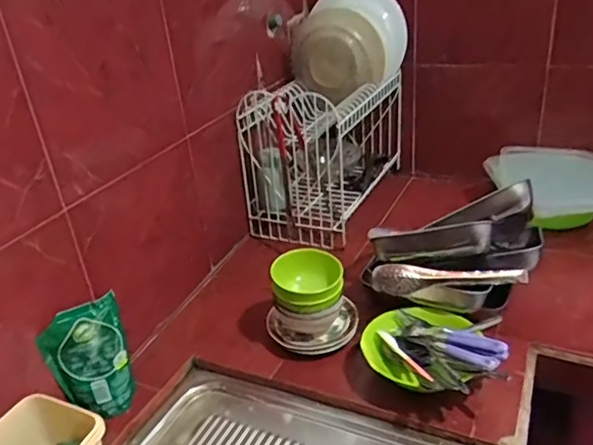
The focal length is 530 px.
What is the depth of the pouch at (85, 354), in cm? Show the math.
Edge pixels: (70, 308), (116, 416)
Real span ≈ 16.3 cm
Apparent span = √((116 - 70)² + (416 - 308)²) = 117 px
Distance from the camera = focal length · real span / apparent span = 530 · 16.3 / 117 = 73.8 cm
